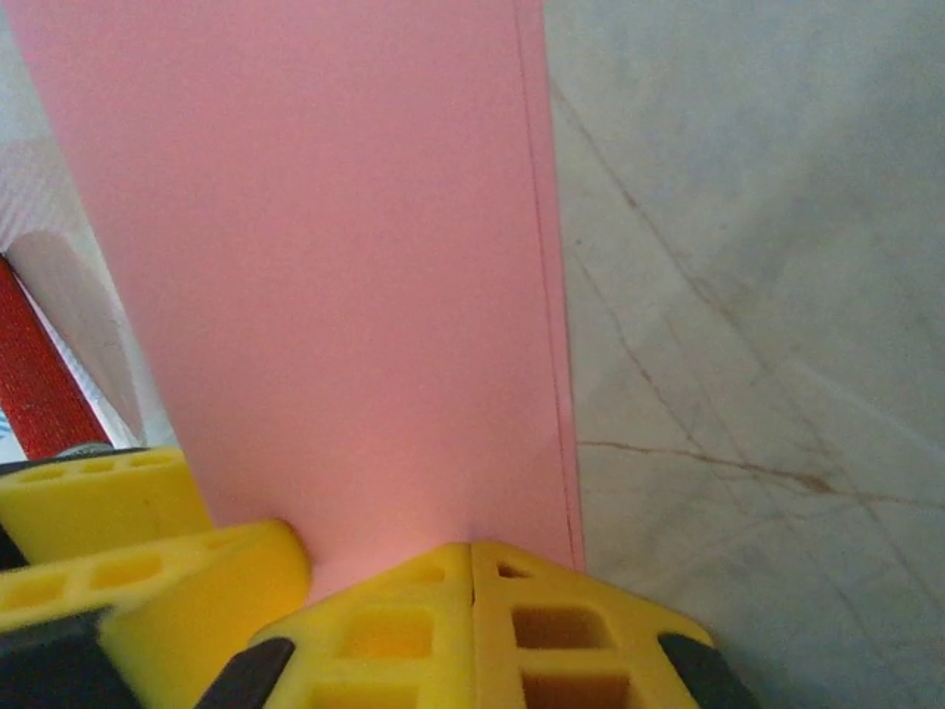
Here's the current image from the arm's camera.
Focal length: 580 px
- gripper-frame in-plane gripper move to the paper near (325, 266): 0.022 metres to the left and 0.047 metres up.
- finger-to-red strip near (37, 370) gap: 0.356 metres.
- axial distance tip to the paper near (325, 266): 0.012 metres.
